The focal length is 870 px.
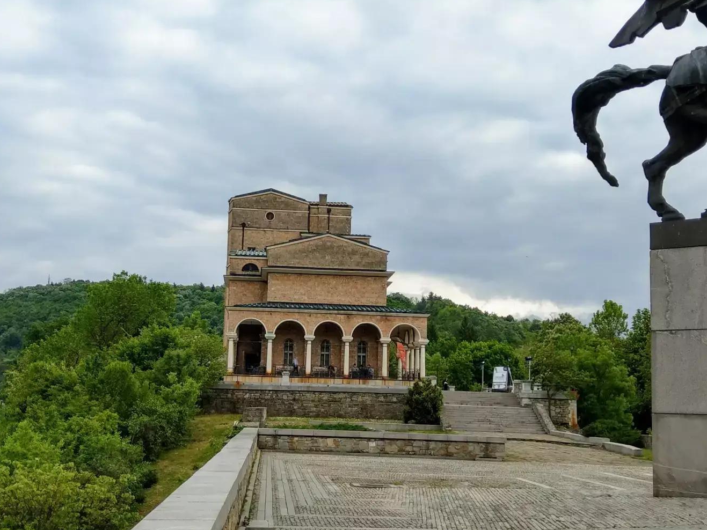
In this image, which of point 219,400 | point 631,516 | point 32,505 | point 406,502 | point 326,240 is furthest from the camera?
point 326,240

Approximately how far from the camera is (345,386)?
3766 centimetres

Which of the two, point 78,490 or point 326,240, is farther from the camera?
point 326,240

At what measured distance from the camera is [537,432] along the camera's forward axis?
32148mm

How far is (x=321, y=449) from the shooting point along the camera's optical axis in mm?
20904

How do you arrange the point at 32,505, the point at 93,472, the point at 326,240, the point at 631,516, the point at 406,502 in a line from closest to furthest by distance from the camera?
1. the point at 631,516
2. the point at 406,502
3. the point at 32,505
4. the point at 93,472
5. the point at 326,240

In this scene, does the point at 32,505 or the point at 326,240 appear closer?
the point at 32,505

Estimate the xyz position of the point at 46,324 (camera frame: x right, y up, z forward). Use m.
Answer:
(-23.47, -4.59, 66.96)

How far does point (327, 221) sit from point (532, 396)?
81.1 feet

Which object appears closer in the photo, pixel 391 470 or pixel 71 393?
pixel 391 470

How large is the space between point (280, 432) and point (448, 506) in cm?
1156

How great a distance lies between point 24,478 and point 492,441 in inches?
415

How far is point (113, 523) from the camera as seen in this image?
15131 mm

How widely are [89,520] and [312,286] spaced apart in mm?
33303

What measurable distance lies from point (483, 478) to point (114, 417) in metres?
13.7

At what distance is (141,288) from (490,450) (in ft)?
112

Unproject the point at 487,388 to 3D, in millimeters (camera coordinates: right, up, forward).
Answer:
(9634, -8918, 62941)

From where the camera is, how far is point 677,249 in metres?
10.7

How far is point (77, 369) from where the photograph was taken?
3194cm

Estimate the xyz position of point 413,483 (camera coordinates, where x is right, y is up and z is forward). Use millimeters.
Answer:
(892, -3263, 13073)

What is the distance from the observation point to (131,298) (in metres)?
50.0

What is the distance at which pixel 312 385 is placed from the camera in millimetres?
37599

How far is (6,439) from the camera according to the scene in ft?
68.7
